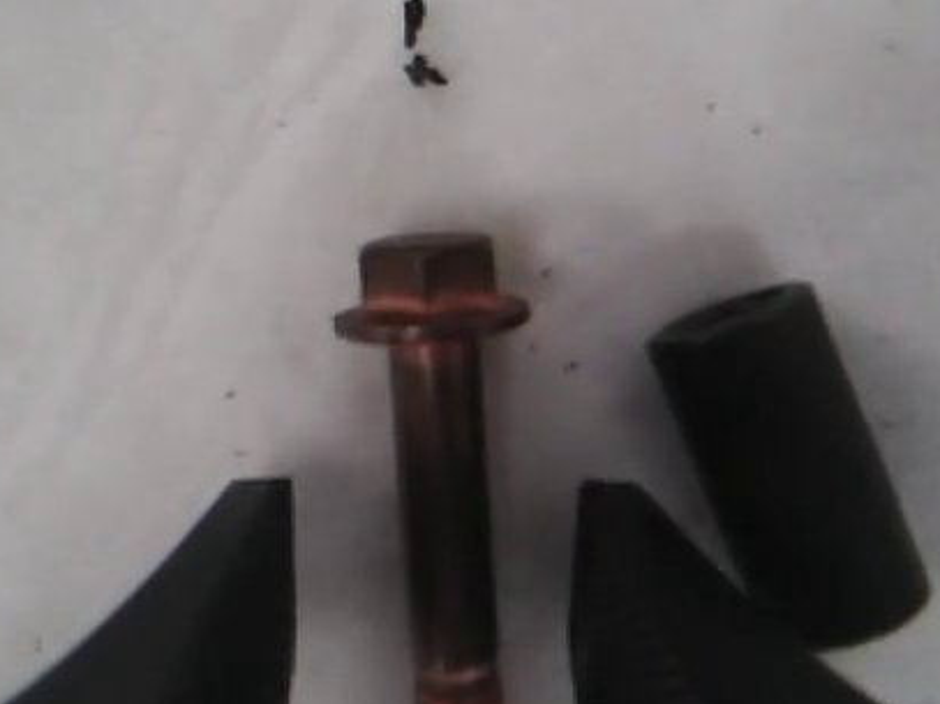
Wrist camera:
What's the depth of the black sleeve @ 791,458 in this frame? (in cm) The camera is 11.1 cm from the black sleeve @ 791,458.
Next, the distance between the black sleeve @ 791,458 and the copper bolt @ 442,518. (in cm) Around 3.5 cm, point to point.
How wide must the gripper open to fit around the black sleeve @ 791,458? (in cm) My estimate is 1.8 cm.
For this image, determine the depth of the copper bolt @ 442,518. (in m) Around 0.115 m.
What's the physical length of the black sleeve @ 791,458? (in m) I'd guess 0.036 m.
